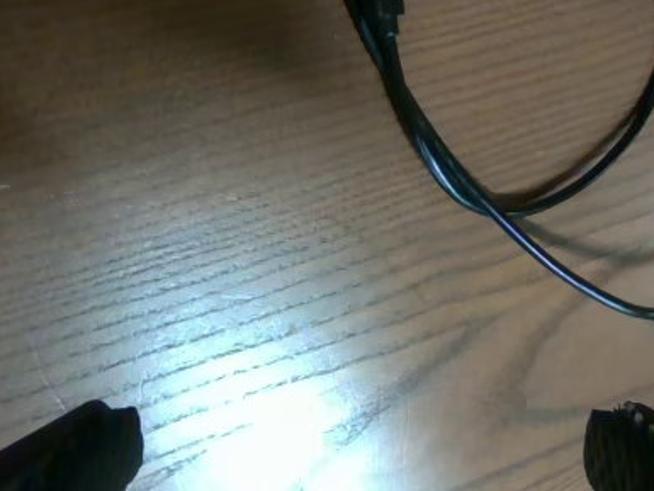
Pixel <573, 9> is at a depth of 19.4 cm.
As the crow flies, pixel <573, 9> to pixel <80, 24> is 16.4 cm.
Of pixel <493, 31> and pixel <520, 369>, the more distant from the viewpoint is pixel <520, 369>.
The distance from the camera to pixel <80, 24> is 14.5 cm.
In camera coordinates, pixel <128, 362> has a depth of 16.9 cm.
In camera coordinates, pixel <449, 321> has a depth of 20.6 cm.
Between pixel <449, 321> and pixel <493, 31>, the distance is 10.5 cm.
